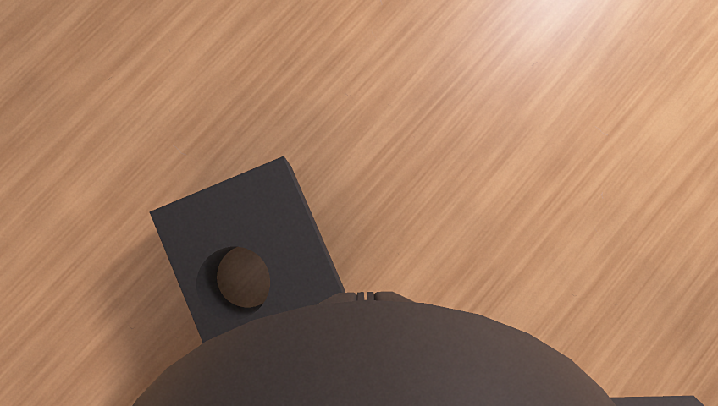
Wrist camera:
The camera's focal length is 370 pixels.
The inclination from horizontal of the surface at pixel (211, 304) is 90°.
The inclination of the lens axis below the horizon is 84°.
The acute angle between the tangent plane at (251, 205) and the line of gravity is 90°.
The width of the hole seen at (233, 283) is 3 cm.
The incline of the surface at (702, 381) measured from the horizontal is 0°.
